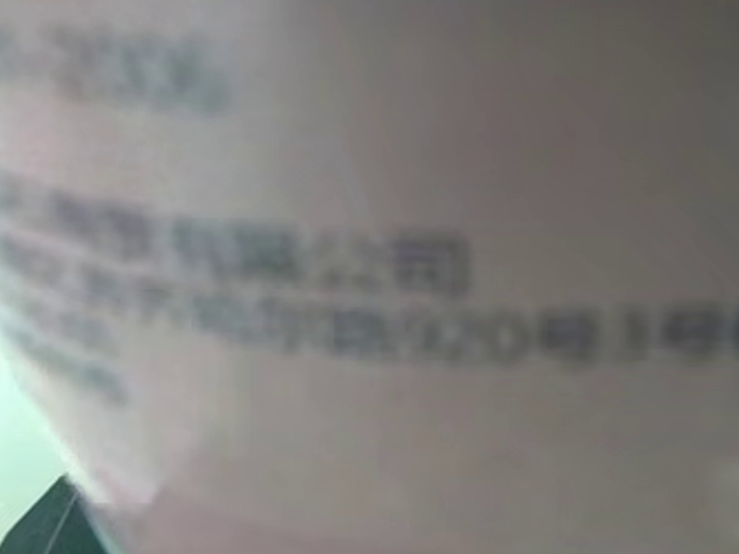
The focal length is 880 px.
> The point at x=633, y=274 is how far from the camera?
4.4 cm
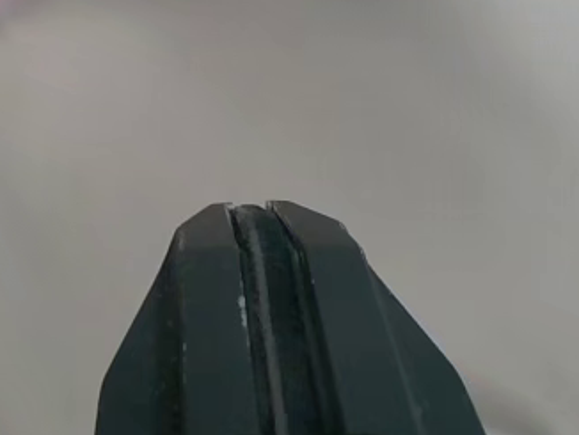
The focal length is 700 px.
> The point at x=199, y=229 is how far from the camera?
8.0 cm
